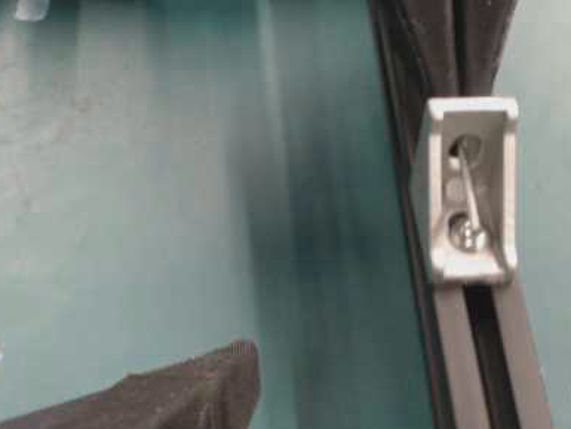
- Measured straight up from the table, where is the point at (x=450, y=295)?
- It's 3.7 centimetres up.
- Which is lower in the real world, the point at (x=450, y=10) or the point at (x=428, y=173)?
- It's the point at (x=428, y=173).
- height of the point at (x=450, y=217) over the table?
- Its height is 4.1 centimetres.
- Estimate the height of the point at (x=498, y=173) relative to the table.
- Its height is 5.1 centimetres.
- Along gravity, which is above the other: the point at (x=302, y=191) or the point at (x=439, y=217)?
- The point at (x=439, y=217) is higher.
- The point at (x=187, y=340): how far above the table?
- Its height is 0.0 centimetres.
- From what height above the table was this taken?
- The camera is at 19.6 centimetres.
